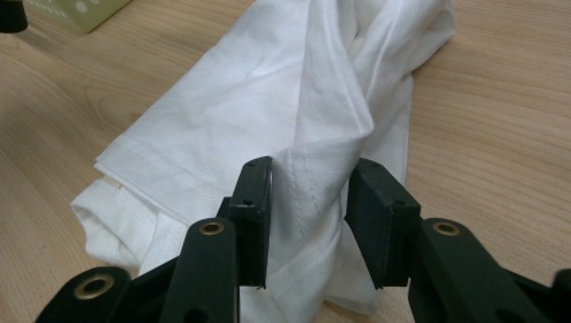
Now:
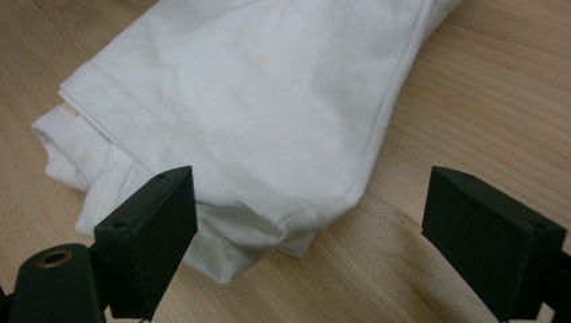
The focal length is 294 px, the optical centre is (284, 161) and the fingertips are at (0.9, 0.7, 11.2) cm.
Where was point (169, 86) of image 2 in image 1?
[204, 147]
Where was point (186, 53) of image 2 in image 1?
[217, 115]
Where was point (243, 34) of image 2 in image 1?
[272, 96]
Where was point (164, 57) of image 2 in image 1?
[196, 120]
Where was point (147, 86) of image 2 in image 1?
[184, 150]
